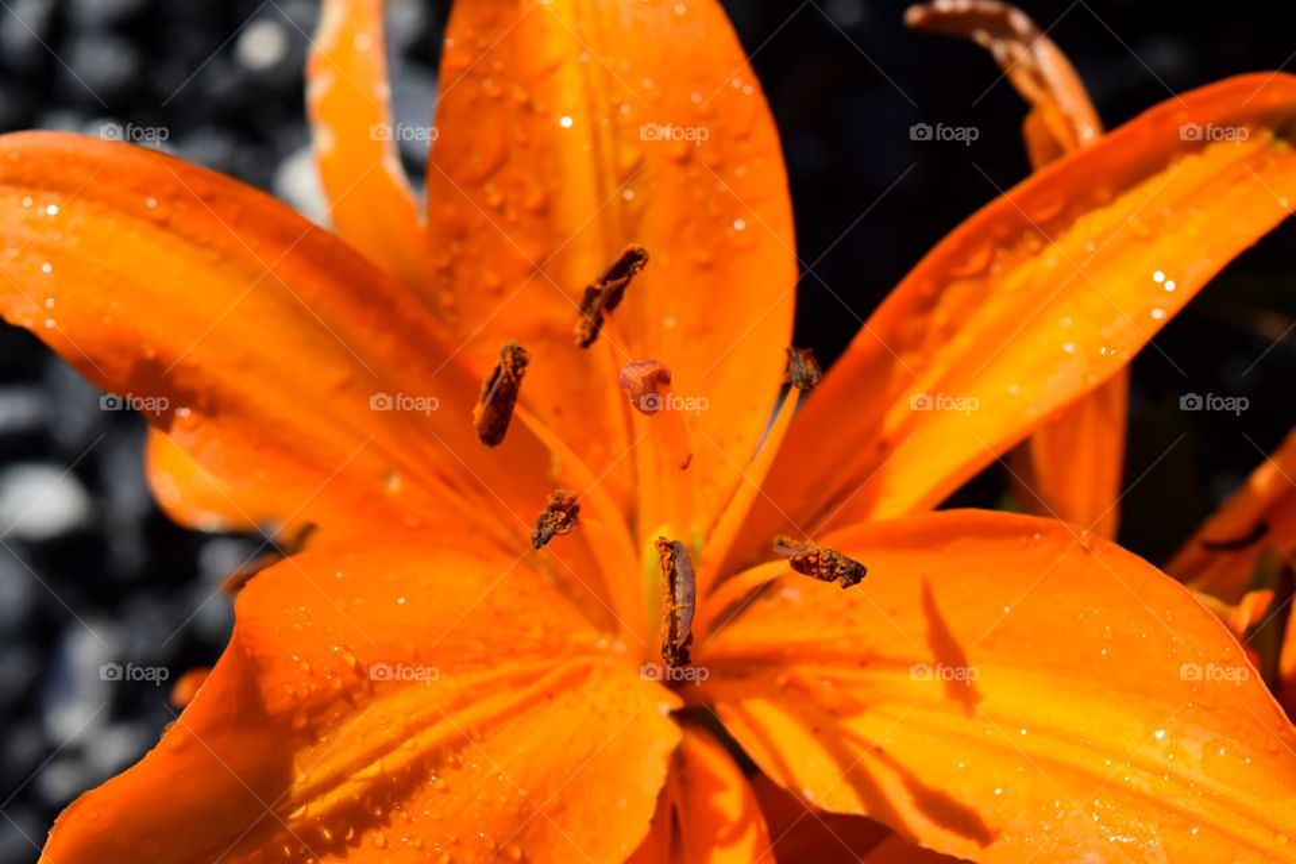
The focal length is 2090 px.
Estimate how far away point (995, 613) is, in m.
0.229
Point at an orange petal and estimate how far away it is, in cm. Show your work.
Location: (1077, 461)
Edges: (1053, 516), (1123, 369)
Apparent size = √((1123 − 1053)² + (516 − 369)²) = 163 px
Actual size ≈ 2.0 cm
Depth = focal length × actual size / apparent size = 2090 × 2.0 / 163 = 25.6 cm
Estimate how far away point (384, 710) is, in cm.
22.2
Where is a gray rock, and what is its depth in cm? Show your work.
Location: (80, 682)
Edges: (62, 743), (96, 623)
Apparent size = √((96 − 62)² + (743 − 623)²) = 125 px
Actual size ≈ 2.1 cm
Depth = focal length × actual size / apparent size = 2090 × 2.1 / 125 = 35.1 cm
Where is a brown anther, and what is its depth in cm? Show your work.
Location: (677, 601)
Edges: (675, 540), (678, 666)
Apparent size = √((678 − 675)² + (666 − 540)²) = 126 px
Actual size ≈ 1.4 cm
Depth = focal length × actual size / apparent size = 2090 × 1.4 / 126 = 23.2 cm
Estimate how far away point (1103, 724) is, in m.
0.222
